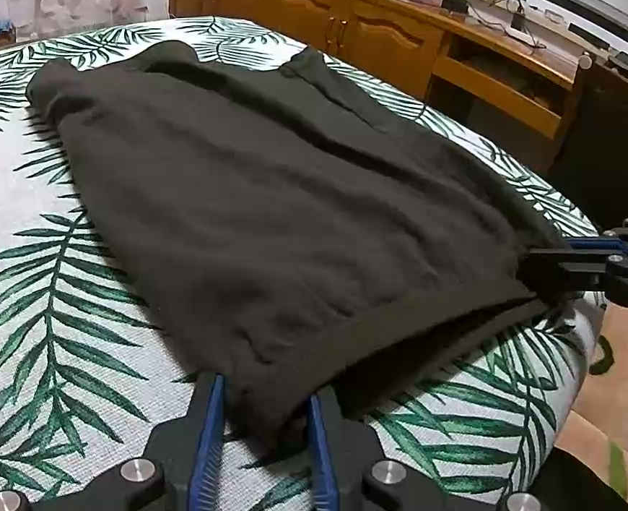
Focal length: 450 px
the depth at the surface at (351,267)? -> 0.160 m
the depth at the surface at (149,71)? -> 0.251 m
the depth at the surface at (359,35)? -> 1.356 m
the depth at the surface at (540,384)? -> 0.162 m
